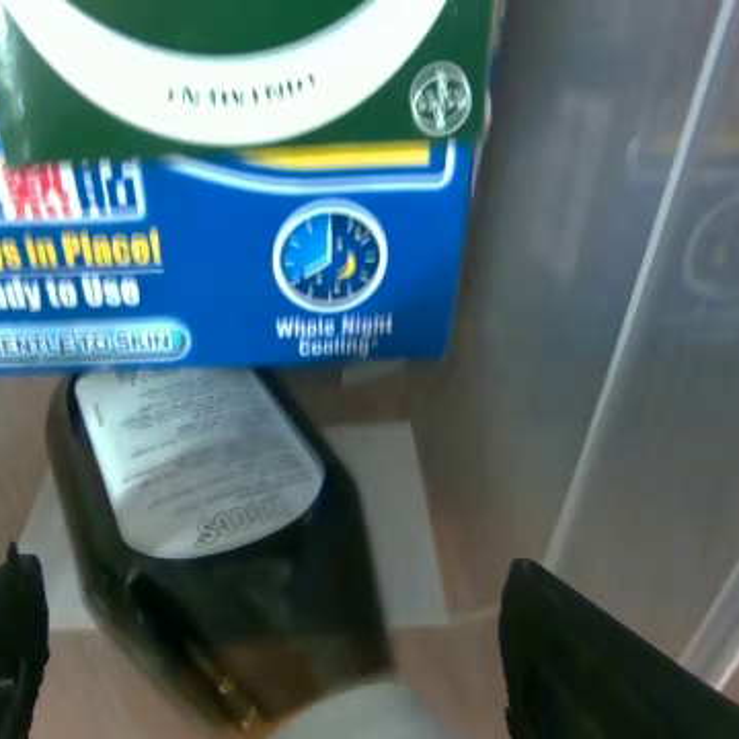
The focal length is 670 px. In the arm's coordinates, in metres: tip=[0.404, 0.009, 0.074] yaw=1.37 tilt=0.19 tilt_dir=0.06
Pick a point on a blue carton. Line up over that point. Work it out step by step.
Blue carton: at (267, 255)
Spot straight below the gripper: (261, 375)
Offset right in the image ≈ 0.001 m
Offset up in the image ≈ 0.029 m
Image right, in the arm's axes = (cos(yaw), sin(yaw)) = (cos(1.37), sin(1.37)) = (0.199, 0.980)
Image up, in the arm's axes = (-sin(yaw), cos(yaw)) = (-0.980, 0.199)
Move = offset right * image right + offset up * image up = 0.001 * (0.199, 0.980) + 0.029 * (-0.980, 0.199) = (-0.028, 0.007) m
New position = tip + move = (0.404, 0.009) + (-0.028, 0.007) = (0.376, 0.016) m
Length of the move = sqrt((-0.028)^2 + 0.007^2) = 0.029 m
Lined up to begin with (within 0.02 m)? 0.029 >= 0.02, so no
